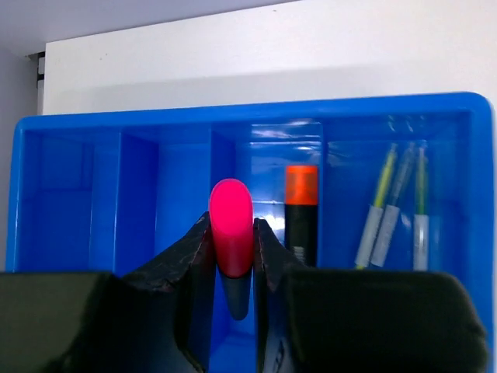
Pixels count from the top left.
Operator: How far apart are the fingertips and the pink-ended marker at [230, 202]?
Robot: The gap is 1.5 inches.
